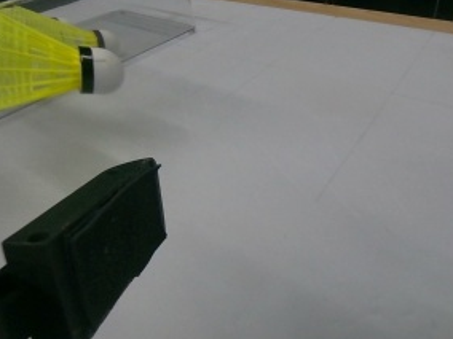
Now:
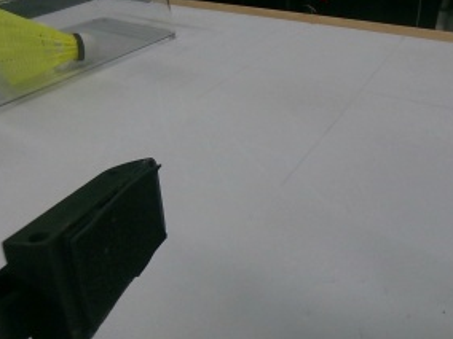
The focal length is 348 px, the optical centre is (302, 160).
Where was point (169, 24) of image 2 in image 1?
[189, 17]
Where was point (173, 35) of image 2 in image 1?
[193, 30]
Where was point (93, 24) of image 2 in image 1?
[111, 17]
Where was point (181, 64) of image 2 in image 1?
[202, 61]
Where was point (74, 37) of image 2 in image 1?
[94, 34]
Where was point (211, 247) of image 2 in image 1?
[246, 269]
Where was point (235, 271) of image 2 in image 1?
[272, 297]
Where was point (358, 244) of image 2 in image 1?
[400, 269]
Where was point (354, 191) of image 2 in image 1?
[393, 209]
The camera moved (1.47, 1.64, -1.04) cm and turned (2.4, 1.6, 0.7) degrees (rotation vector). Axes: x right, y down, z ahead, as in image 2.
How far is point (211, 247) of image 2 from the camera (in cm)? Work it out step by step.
Match in image 1: (246, 269)
Lens distortion: small
With the camera's turn undone = (246, 269) rotated by (-2.4, -1.6, -0.7) degrees = (237, 287)
Parallax in y = 287 - 247 = 40 px
Pixels from centre = 287 - 160 = 127 px
Depth = (focal length · move down - pixels from centre · move ahead) / parallax = (348 · 1.64 - 127 · (-1.04)) / 40 = (570.72 - (-132.08)) / 40 = 702.8 / 40 = 17.6 cm
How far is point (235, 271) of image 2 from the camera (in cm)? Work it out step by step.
Match in image 1: (272, 297)
Lens distortion: small
With the camera's turn undone = (272, 297) rotated by (-2.4, -1.6, -0.7) degrees = (263, 315)
Parallax in y = 315 - 271 = 44 px
Pixels from centre = 315 - 160 = 155 px
Depth = (focal length · move down - pixels from centre · move ahead) / parallax = (348 · 1.64 - 155 · (-1.04)) / 44 = (570.72 - (-161.2)) / 44 = 731.92 / 44 = 16.6 cm
